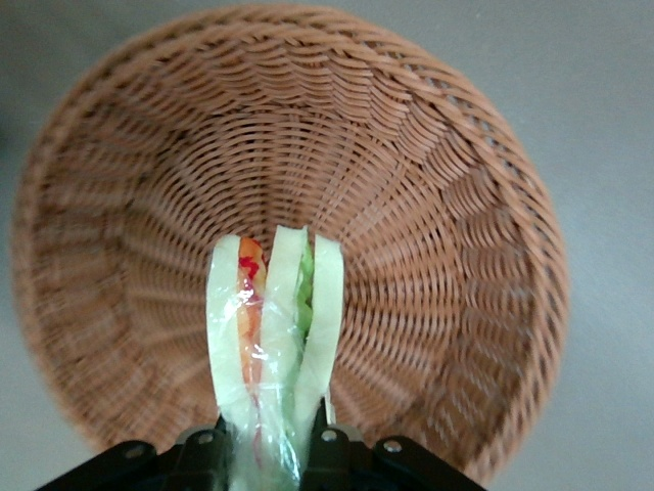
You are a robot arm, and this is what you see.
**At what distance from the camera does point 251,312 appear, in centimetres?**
13.5

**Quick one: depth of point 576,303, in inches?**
9.2

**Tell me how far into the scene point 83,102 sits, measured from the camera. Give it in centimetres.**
18.9

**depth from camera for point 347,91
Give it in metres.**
0.194

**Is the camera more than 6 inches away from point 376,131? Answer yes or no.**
yes

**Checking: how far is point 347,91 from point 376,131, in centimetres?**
2.8

